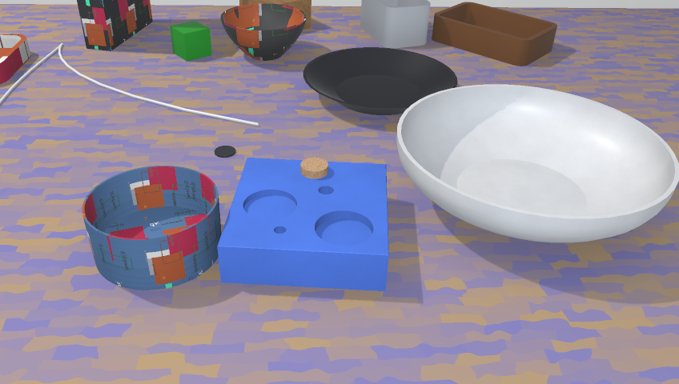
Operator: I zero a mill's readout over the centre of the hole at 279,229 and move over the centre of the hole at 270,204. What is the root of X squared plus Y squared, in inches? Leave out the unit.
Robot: 1.2
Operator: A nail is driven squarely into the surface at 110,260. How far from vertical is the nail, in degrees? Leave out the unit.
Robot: 89
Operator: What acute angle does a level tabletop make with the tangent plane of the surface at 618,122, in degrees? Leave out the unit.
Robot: 81
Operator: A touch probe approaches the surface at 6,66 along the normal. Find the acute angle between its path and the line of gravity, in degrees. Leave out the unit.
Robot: 90
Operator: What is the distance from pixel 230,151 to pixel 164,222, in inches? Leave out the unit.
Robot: 4.8
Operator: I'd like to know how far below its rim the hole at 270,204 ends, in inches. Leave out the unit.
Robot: 0.2
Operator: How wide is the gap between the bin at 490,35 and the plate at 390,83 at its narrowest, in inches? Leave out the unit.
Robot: 4.1
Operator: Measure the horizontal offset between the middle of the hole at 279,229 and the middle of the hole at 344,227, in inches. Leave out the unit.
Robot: 1.7
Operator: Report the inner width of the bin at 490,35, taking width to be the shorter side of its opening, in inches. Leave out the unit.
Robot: 3.1
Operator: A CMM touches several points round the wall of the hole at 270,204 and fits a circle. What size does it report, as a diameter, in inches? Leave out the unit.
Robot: 1.5
